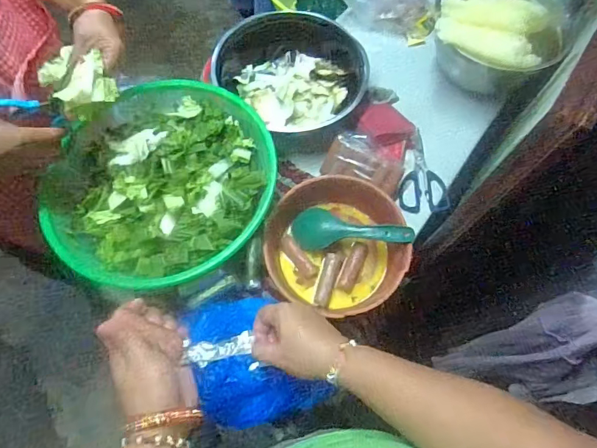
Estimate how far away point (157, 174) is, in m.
0.584
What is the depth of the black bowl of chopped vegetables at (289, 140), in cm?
82.7
